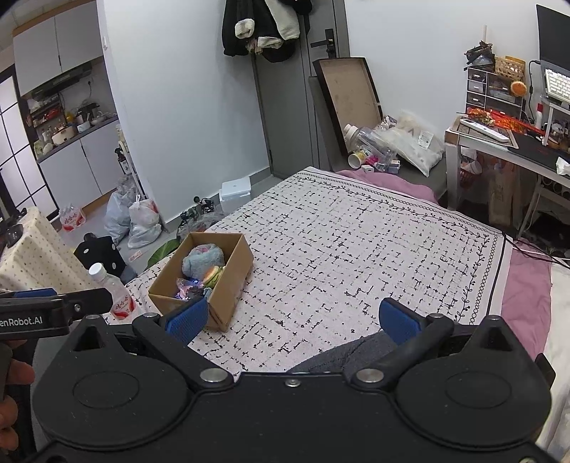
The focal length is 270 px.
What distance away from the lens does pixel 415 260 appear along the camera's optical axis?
542 mm

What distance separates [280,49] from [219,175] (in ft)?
3.012

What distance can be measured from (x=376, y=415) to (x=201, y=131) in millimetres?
1739

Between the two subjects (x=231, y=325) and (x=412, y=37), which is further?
(x=412, y=37)

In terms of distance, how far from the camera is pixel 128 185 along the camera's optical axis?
1552 millimetres

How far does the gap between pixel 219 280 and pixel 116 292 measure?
0.203 m

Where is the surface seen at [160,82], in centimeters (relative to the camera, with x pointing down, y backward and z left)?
(-87.2, -120.7, 76.4)

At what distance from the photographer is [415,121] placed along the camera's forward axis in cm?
103.3

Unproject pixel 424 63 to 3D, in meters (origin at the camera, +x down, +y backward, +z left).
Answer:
(-0.719, -0.846, -0.553)

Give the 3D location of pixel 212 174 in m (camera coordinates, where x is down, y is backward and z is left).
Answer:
(-0.402, -1.689, 0.540)

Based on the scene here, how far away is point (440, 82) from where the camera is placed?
0.843 meters

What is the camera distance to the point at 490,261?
496mm

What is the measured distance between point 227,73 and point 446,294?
1681 mm

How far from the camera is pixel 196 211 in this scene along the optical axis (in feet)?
5.091

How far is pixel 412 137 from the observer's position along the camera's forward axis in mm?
1004

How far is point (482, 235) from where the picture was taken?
0.560m

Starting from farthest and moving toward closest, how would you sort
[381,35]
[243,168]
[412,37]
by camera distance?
1. [243,168]
2. [381,35]
3. [412,37]

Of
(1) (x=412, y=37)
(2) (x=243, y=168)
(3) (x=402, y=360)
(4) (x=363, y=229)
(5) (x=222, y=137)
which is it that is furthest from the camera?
(2) (x=243, y=168)

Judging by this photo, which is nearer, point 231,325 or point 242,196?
point 231,325

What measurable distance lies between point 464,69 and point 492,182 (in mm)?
436

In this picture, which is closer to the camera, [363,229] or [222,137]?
[363,229]

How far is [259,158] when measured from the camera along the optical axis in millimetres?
1916

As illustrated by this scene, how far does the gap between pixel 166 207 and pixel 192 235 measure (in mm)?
1102
